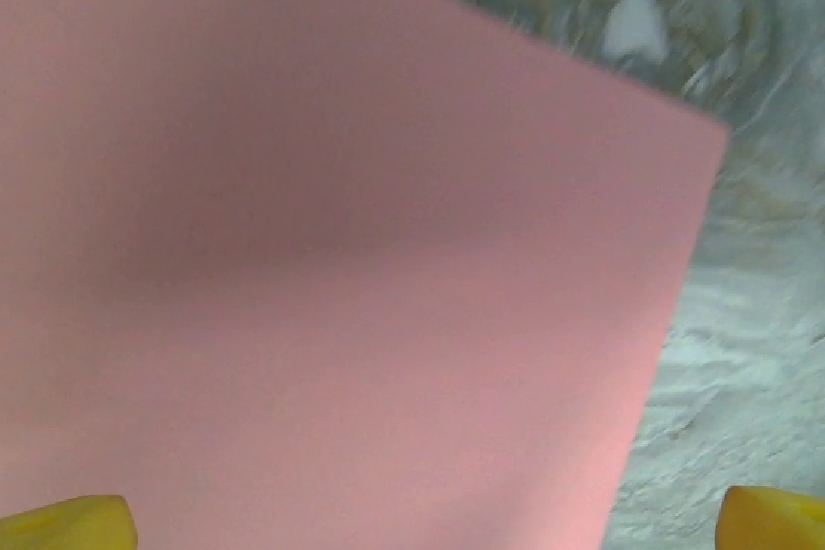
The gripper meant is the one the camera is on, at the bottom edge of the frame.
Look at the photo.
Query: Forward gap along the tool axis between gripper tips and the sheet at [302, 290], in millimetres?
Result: ~47 millimetres
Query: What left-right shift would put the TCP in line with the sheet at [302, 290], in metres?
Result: 0.026 metres left
